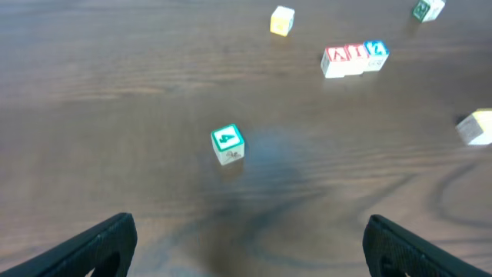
Question: please estimate depth for the butterfly cube at (227, 141)
Use cm.
Answer: 27.2

Question: Does the butterfly cube at (227, 141) measure wider than 4.6 cm across? Write 1 for yes and 0 for no.
Answer: 0

